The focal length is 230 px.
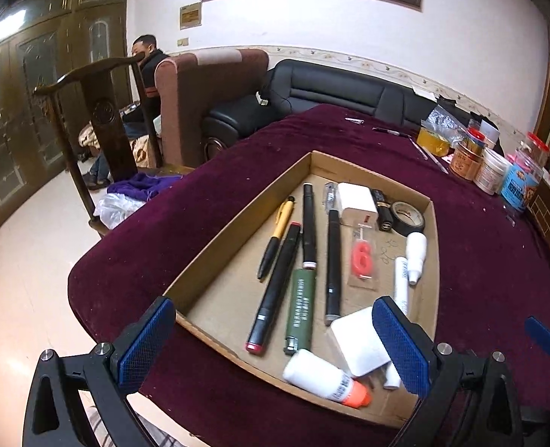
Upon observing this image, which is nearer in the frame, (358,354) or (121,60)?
(358,354)

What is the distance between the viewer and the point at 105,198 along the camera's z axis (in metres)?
0.599

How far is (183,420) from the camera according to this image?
0.368 feet

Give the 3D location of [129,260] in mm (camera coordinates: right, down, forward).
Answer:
(-154, 38, 209)

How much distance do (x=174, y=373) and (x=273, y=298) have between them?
0.342 feet

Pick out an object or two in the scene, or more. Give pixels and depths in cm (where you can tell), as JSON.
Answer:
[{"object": "shallow cardboard tray", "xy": [236, 222], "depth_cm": 22.6}, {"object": "green lighter", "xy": [301, 309], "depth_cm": 18.1}, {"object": "orange cap", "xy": [357, 395], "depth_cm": 12.5}, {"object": "clear packet", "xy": [361, 258]}]

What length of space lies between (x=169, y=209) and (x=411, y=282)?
299 millimetres

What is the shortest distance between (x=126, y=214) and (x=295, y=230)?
0.588 m

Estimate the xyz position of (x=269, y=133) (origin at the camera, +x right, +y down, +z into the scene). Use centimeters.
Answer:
(-1.1, -19.2, 46.9)

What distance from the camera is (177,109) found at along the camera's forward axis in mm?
1101

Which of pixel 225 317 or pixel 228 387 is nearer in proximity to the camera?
pixel 228 387

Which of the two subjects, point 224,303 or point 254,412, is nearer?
point 254,412

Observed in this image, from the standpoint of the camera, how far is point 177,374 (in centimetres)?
13.8

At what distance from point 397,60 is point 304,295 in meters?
1.818

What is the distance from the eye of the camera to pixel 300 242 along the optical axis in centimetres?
25.2

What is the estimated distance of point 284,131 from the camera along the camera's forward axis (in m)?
0.485

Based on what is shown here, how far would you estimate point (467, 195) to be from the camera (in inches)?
15.41

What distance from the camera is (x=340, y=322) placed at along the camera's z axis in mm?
163
